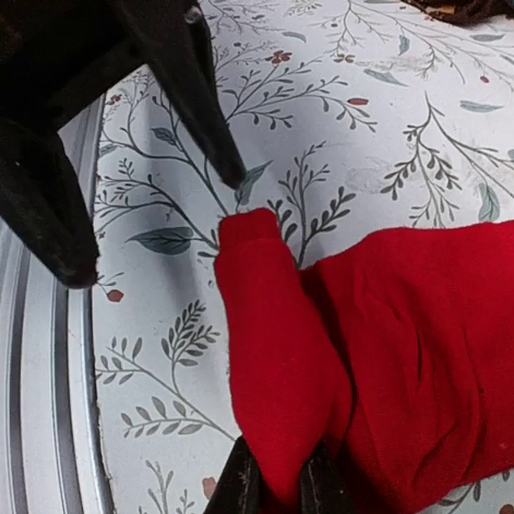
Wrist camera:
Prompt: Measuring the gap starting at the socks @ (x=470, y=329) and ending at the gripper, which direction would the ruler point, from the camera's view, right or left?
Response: Left.

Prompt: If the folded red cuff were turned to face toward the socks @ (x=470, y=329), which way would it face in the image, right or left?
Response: Right.

